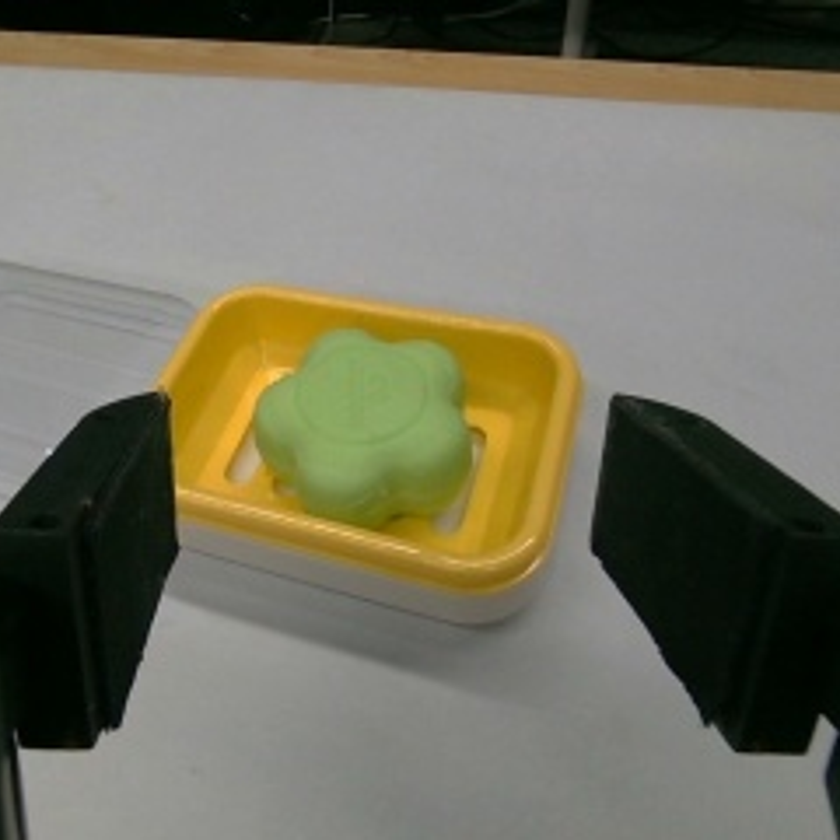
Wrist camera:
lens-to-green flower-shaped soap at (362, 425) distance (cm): 21.1
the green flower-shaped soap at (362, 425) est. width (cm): 6.2
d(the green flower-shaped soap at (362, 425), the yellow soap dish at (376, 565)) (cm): 3.8
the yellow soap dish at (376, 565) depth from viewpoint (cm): 20.1
